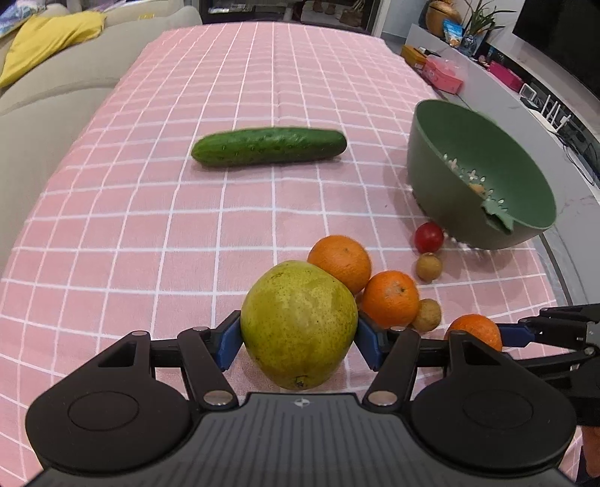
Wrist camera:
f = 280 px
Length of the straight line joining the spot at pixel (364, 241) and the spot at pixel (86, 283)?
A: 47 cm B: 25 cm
B: 25 cm
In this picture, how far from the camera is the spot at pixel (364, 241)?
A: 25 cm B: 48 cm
A: 25 cm
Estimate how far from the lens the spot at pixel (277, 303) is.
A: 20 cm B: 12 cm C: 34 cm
B: 12 cm
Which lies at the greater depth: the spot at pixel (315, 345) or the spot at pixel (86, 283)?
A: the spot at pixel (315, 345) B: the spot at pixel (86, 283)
B: the spot at pixel (86, 283)
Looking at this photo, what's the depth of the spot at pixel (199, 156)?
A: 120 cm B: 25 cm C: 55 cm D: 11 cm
B: 25 cm
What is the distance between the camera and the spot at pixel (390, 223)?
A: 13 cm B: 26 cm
B: 26 cm
